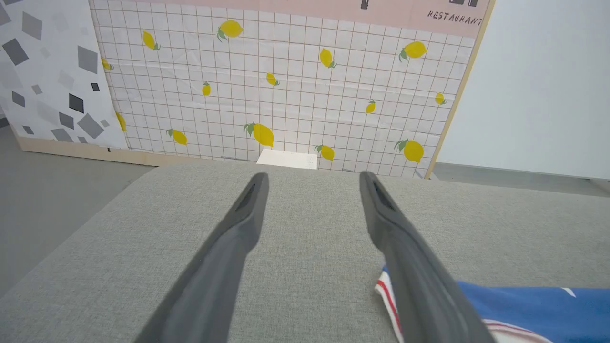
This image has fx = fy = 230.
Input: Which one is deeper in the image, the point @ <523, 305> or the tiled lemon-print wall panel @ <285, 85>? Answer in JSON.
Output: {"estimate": "tiled lemon-print wall panel"}
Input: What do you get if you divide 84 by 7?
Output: Dividing 84 by 7 gives 12.
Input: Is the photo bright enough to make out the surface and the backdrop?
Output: Yes, the lighting is even and bright enough to see both clearly, though the image is a little soft.
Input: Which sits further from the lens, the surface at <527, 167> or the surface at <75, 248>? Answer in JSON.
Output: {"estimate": "surface at <527, 167>"}
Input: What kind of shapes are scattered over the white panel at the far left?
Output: Grey and black angular, four-sided shapes
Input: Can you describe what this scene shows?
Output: Two dark gripper fingers reach out over a mostly empty grey surface. A blue cloth with white and red parts lies at the lower right, and a decorated backdrop with a pink strip along its top stands behind the surface.
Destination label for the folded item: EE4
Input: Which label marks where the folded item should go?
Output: The folded item should go to EE4.
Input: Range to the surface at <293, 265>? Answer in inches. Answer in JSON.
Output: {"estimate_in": 8.9}
